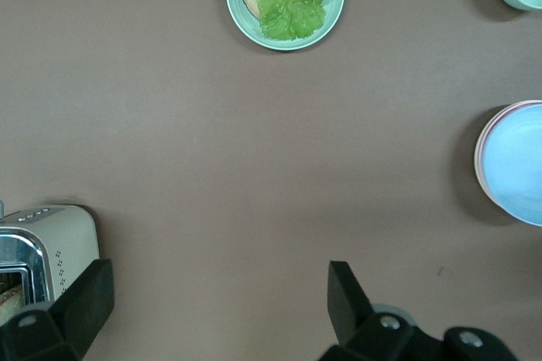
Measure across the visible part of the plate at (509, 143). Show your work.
Real span ≈ 17.7 cm
Opposite edges: (508, 106), (508, 213)
Apparent span = 213 − 106 = 107 px
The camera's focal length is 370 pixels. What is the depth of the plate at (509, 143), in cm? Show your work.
Distance from the camera = focal length × real span / apparent span = 370 × 17.7 / 107 = 61.2 cm
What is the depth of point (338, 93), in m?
0.63
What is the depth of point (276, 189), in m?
0.63
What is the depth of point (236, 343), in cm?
64.1
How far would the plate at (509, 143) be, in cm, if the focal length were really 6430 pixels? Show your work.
Distance from the camera = focal length × real span / apparent span = 6430 × 17.7 / 107 = 1063.7 cm
